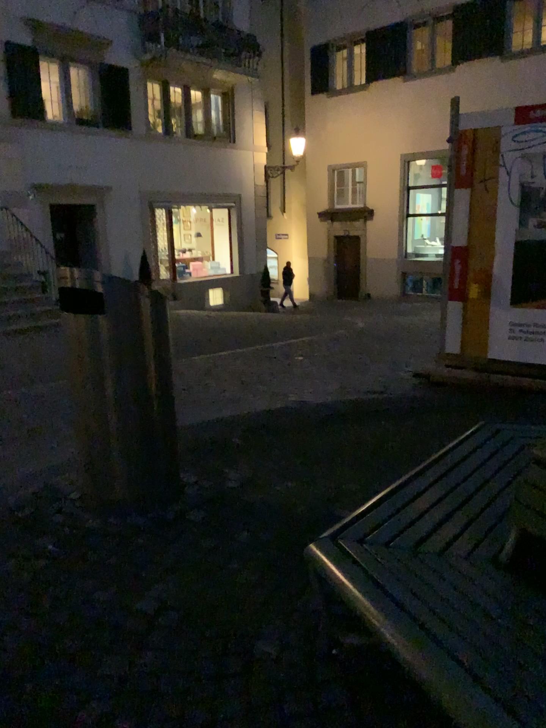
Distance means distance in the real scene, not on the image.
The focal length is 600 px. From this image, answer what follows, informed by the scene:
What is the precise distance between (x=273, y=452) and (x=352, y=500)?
872 mm

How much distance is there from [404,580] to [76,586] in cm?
134

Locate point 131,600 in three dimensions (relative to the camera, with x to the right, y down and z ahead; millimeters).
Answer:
(-520, 899, 2227)

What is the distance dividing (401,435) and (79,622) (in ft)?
8.15

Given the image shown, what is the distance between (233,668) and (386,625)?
2.21ft

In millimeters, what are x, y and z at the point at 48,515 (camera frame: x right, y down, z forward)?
(-1052, 748, 2846)

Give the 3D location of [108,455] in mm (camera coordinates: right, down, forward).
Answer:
(-777, 470, 2869)

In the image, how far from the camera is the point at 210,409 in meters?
4.69

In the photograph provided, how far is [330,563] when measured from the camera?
1.70 meters

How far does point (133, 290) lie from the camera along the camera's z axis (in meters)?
2.68

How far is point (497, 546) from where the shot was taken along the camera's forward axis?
1.82m

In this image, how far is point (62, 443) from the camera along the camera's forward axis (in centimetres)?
405

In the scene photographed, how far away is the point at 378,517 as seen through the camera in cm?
197

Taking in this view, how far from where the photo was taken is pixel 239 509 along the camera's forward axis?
299cm

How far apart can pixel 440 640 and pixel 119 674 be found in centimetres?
105

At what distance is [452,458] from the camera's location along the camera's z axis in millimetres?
2486

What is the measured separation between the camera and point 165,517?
2863mm

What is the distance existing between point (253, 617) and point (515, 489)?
104 cm
